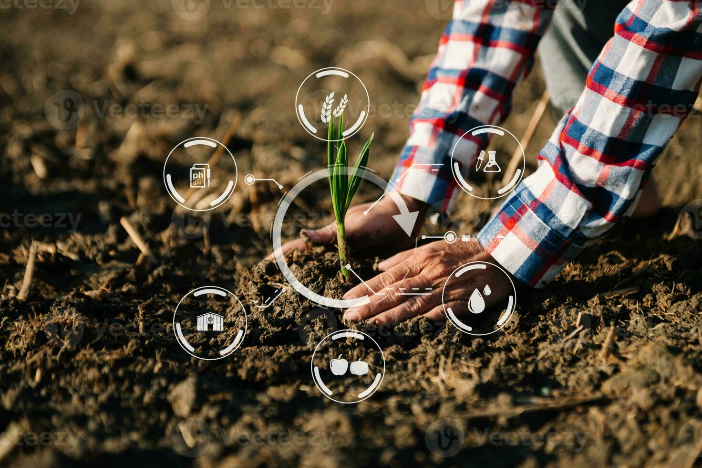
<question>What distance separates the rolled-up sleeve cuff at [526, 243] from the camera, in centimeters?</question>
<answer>92.5</answer>
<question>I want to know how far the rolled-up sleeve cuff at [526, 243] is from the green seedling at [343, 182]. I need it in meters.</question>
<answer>0.220</answer>
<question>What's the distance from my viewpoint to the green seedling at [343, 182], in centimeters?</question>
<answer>95.1</answer>
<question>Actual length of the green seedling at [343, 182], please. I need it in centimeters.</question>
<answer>19.4</answer>
